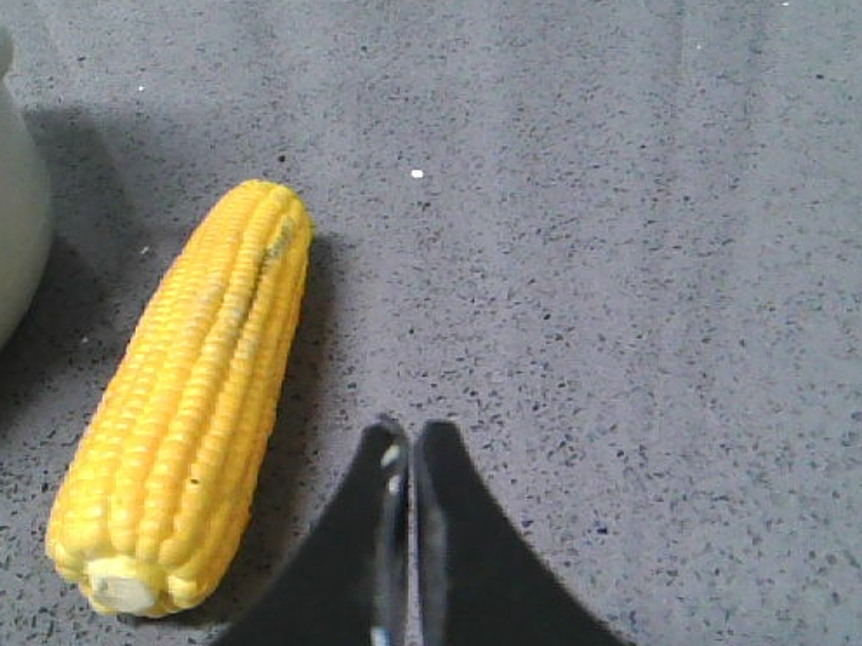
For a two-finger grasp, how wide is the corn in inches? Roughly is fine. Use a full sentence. The true width of the corn is 2in.
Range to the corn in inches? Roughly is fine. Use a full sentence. From the lens, the corn is about 8in away.
